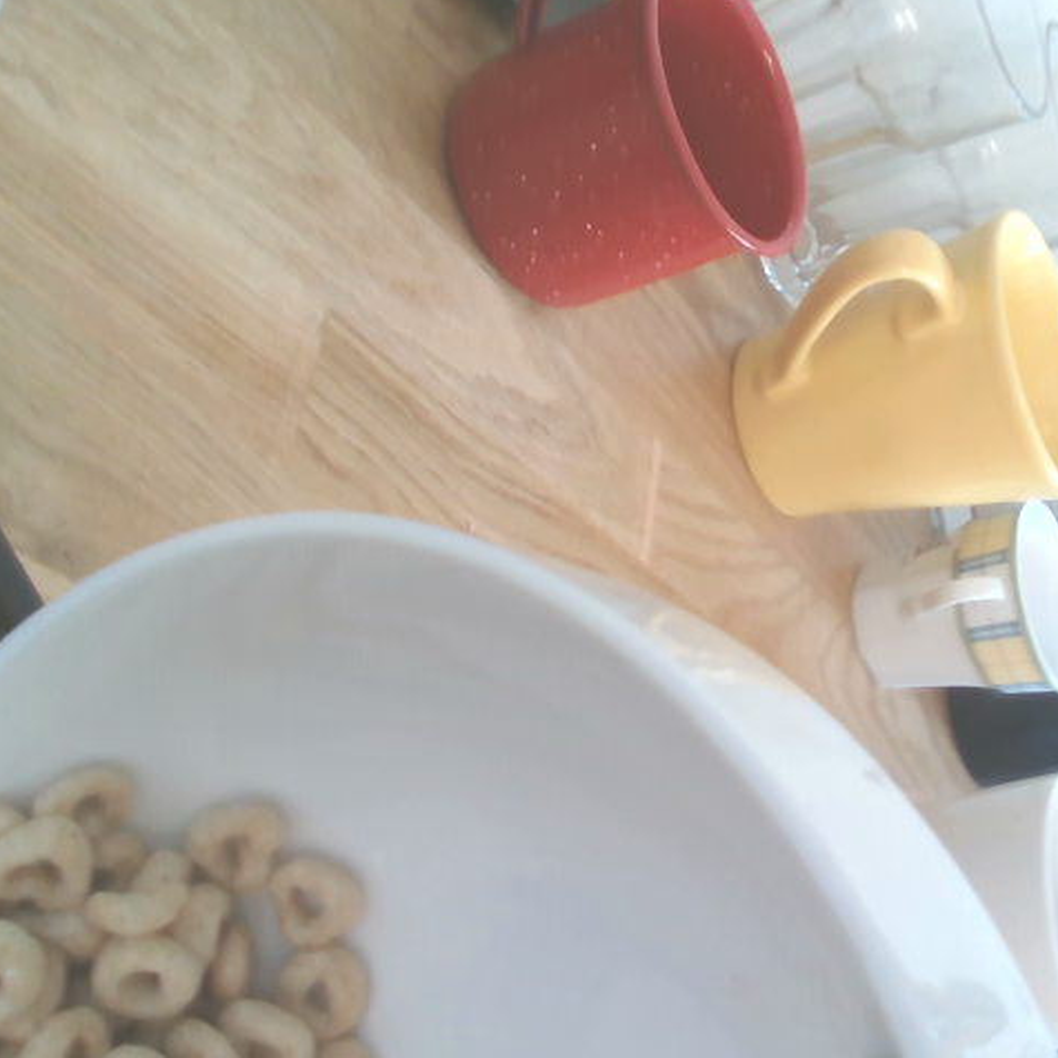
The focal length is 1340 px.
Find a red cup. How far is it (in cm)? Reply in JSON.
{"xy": [625, 152], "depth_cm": 36.0}
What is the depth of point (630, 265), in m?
0.391
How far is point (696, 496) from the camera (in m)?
0.478
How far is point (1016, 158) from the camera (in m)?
0.494
